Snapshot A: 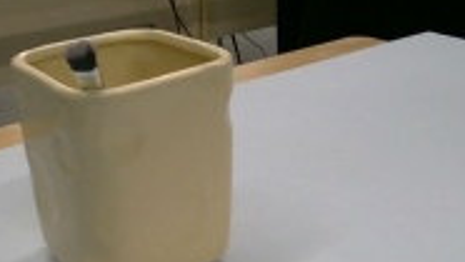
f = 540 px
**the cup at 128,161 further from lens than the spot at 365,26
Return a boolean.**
False

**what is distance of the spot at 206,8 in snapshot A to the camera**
1704 millimeters

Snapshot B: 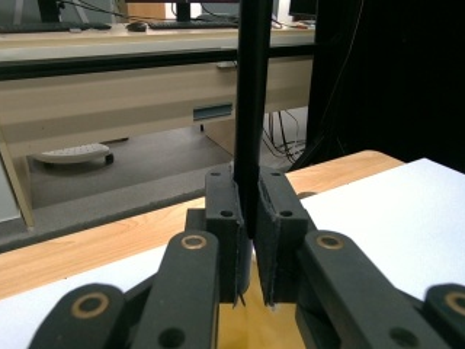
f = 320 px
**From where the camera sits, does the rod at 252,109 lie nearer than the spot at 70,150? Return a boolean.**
True

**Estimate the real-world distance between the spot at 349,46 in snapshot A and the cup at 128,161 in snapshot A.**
569 millimeters

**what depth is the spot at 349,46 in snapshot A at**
735 millimeters

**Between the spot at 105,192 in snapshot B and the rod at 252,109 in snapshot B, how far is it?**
1563 millimeters

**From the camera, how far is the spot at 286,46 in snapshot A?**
1676 millimeters

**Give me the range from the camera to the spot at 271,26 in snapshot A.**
2018 millimeters

